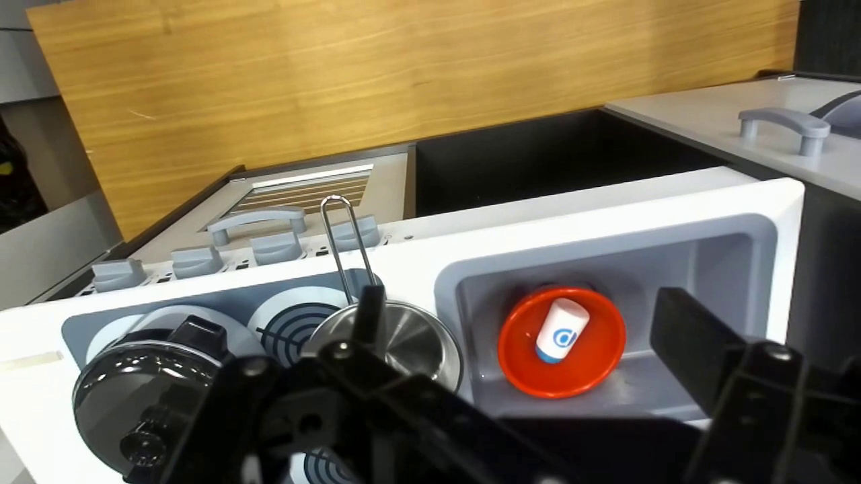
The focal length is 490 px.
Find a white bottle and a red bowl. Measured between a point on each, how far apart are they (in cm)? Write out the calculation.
White bottle: pixel (566, 320), depth ≈ 42.8 cm
Red bowl: pixel (548, 380), depth ≈ 44.5 cm
Difference in the image plane ≈ 5.8 cm
Depth difference = 44.5 - 42.8 = 1.7 cm
Straight-line distance = √(difference in the image plane² + depth difference²) = √(5.8² + 1.7²) = 6.0 cm
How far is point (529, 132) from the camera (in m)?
0.791
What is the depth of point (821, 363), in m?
0.379
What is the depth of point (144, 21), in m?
0.783
